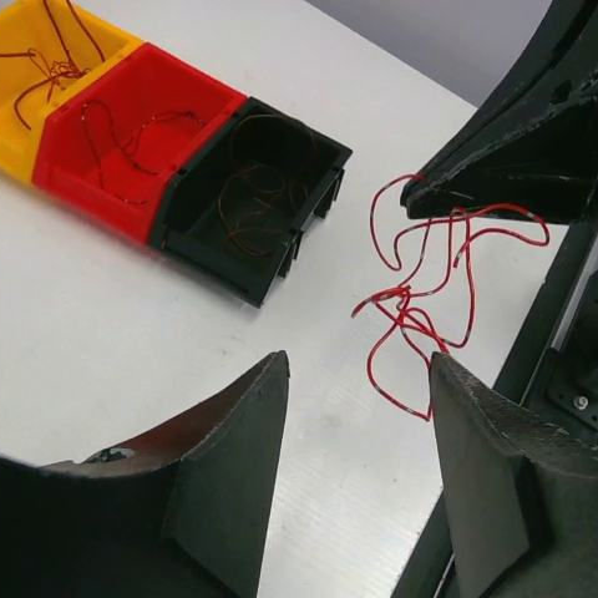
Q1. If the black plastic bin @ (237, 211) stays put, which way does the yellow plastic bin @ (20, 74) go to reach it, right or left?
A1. Right.

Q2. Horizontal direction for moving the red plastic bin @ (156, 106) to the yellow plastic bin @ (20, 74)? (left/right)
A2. Left.

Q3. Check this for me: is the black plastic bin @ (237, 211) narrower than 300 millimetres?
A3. Yes.

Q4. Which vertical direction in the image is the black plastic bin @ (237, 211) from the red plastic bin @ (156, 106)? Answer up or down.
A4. Down.

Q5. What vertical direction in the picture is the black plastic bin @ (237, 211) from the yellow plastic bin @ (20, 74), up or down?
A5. Down.

